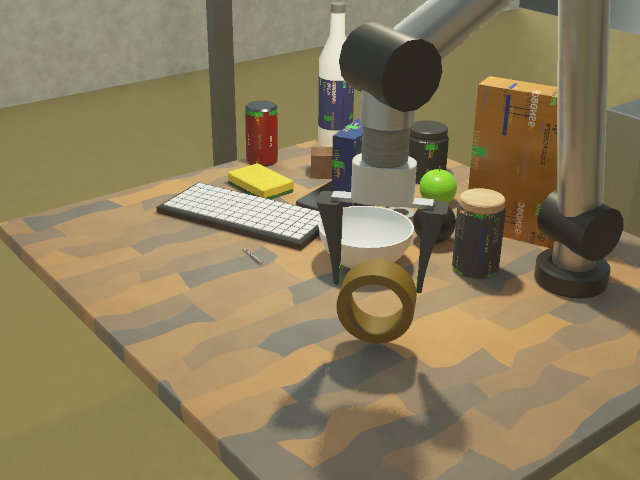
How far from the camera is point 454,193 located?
1.603 metres

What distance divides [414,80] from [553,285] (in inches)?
18.90

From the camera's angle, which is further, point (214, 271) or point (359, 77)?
point (214, 271)

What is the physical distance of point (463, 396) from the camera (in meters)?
1.107

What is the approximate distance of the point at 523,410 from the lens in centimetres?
108.3

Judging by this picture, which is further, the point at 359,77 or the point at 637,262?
the point at 637,262

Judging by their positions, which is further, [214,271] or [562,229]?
[214,271]

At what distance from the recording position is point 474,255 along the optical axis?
1.354 metres

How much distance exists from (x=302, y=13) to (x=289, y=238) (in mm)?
4248

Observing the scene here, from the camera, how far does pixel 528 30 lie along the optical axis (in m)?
6.122

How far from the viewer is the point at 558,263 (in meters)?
1.341

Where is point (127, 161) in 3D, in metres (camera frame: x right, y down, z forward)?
(-0.852, -0.347, 3.851)

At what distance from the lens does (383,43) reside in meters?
0.997

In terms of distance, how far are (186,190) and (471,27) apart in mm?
751

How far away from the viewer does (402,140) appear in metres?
1.056

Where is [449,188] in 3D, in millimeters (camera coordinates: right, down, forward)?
(237, -94, 1590)

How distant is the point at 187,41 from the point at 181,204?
3.650m
